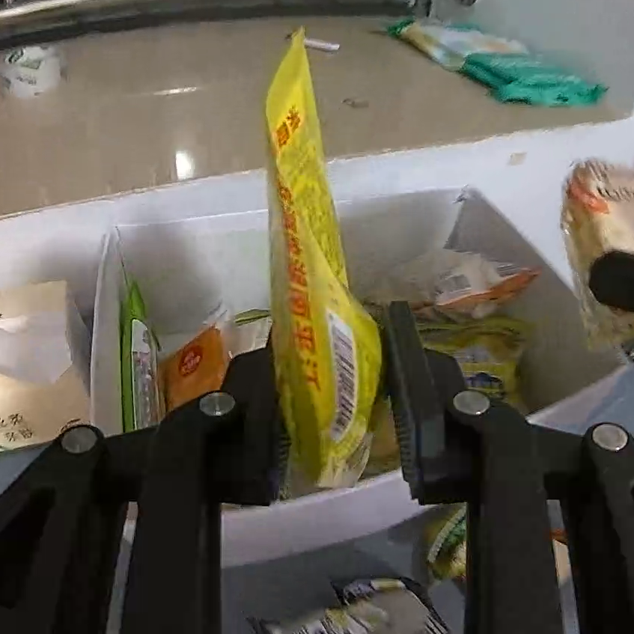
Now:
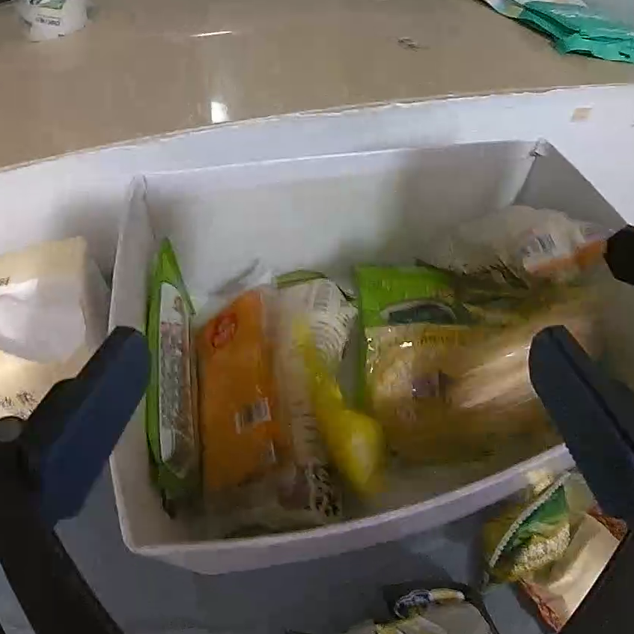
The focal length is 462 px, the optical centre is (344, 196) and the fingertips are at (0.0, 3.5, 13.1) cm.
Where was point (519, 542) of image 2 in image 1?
[456, 539]
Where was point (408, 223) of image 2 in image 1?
[350, 266]
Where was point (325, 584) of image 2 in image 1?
[285, 579]
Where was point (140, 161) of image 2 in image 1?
[114, 214]
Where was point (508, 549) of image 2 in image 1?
[446, 546]
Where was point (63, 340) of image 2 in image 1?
[51, 368]
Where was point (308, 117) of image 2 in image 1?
[260, 174]
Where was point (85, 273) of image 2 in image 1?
[68, 311]
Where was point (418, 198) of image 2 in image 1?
[359, 244]
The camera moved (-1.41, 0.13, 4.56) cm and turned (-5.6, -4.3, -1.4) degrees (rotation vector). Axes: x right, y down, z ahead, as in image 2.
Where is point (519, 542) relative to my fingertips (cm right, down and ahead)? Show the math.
In image 1: (456, 539)
Lens distortion: too large to triangulate
Depth by eye ≈ 17.8 cm
Right of the camera ≈ 9.2 cm
Down from the camera ≈ 18.1 cm
From the fingertips = (right, down, depth) - fingertips = (9.2, 18.1, 17.8) - (0.0, 3.5, 13.1) = (9.2, 14.6, 4.7) cm
Between the fingers? no
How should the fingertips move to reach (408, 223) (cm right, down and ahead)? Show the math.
In image 1: (350, 266)
Lens distortion: small
With the camera's turn undone = (350, 266) rotated by (5.6, 4.3, 1.4) degrees = (383, 221)
Parallax in x = 383 - 408 = -25 px
Pixels from centre = 383 - 344 = 39 px
Depth = (focal length × move right - pixels from centre × move ahead) / parallax = (462 × (-1.41) - 39 × 4.56) / (-25) = (-651.42 - 177.84) / (-25) = -829.26 / (-25) = 33.2 cm
Right of the camera = (x - centre x) × depth / focal length = (408 - 344) × 33.2 / 462 = 4.6 cm
Down from the camera = (y - centre y) × depth / focal length = (223 - 196) × 33.2 / 462 = 1.9 cm
From the fingertips = (right, down, depth) - fingertips = (4.6, 1.9, 33.2) - (0.0, 3.5, 13.1) = (4.6, -1.6, 20.1) cm
Between the fingers? no
